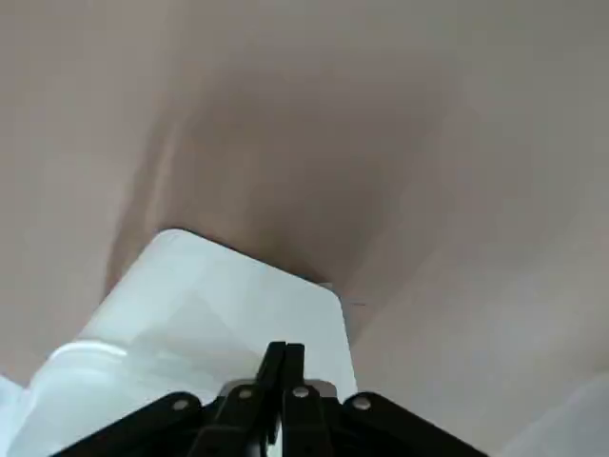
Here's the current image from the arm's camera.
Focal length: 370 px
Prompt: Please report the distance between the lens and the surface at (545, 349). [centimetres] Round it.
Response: approx. 28cm

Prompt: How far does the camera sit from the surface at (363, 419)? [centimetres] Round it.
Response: approx. 10cm

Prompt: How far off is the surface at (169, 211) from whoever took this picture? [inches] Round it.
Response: approx. 9in

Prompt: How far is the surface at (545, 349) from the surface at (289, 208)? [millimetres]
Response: approx. 231mm

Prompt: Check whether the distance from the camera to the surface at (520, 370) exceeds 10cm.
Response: yes

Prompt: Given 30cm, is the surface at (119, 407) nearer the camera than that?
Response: yes

